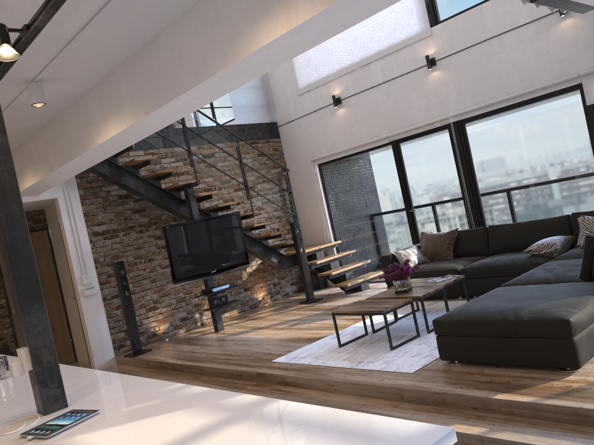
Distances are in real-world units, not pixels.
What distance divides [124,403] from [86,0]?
6.89 feet

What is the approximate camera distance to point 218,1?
3184 mm

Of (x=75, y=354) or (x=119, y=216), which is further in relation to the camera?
(x=75, y=354)

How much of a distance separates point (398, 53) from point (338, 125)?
1483 mm

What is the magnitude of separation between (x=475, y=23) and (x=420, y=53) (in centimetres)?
83

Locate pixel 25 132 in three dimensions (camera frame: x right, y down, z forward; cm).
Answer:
(-267, -89, 549)

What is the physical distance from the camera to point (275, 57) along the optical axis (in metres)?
3.24

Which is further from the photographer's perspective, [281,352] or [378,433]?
[281,352]

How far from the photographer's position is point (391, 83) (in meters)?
7.85

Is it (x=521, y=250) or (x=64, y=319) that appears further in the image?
(x=64, y=319)

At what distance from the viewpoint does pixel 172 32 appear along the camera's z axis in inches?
141

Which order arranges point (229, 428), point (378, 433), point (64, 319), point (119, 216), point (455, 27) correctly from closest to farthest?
1. point (378, 433)
2. point (229, 428)
3. point (455, 27)
4. point (119, 216)
5. point (64, 319)

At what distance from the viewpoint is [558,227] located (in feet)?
19.7

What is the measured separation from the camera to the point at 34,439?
6.67 ft

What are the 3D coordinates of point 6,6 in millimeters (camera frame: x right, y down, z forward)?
(-1490, -1108, 2865)

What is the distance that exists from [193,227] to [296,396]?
335 cm

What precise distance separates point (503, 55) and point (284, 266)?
4.31 meters

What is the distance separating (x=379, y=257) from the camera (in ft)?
28.3

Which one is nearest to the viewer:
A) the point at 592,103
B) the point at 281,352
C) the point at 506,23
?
the point at 281,352

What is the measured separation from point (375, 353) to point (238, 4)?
3029 millimetres

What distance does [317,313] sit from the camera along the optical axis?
7.21 metres

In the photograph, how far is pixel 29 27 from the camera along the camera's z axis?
1.94m

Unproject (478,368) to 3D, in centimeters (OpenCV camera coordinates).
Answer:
(126, 101, 387)
